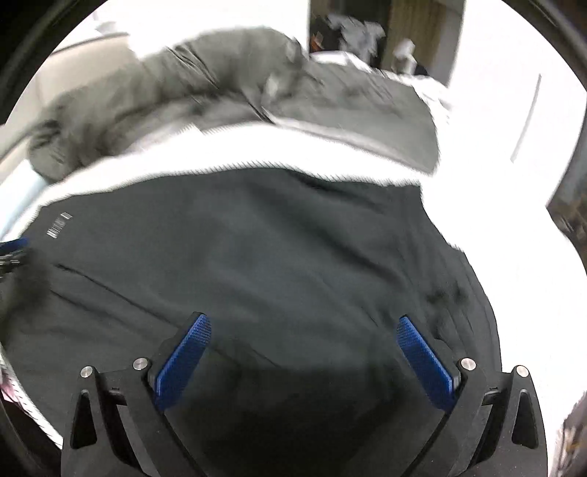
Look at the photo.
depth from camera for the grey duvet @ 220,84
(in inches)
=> Approx. 23.6in.
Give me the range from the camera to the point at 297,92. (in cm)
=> Approx. 65.1cm.
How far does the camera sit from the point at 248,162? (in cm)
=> Approx. 44.1cm.
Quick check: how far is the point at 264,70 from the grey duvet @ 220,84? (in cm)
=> Approx. 17.0cm.
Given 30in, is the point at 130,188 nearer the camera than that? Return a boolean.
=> True
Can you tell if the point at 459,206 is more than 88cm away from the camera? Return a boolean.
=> False
